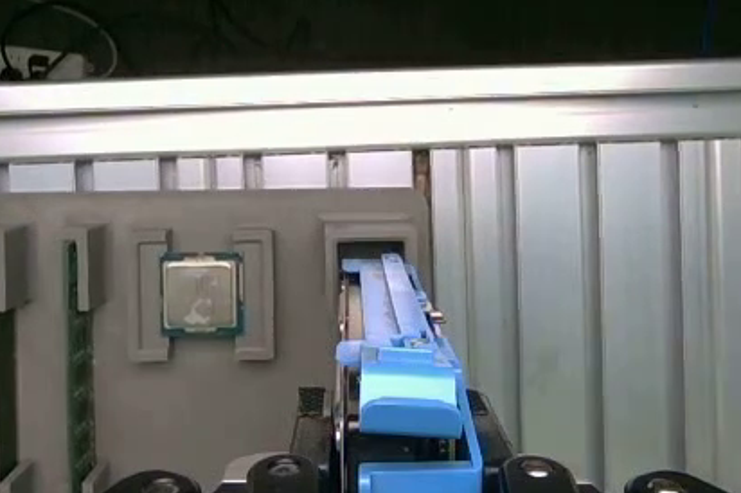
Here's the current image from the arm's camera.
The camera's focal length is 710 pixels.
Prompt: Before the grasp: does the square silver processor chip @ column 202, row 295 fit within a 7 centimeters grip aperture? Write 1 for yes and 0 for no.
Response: 1

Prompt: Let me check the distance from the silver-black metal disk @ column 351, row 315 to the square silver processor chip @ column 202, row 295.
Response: 13.7 centimeters

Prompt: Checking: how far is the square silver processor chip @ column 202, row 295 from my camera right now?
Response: 31.5 centimeters

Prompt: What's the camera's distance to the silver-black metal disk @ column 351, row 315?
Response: 19.7 centimeters

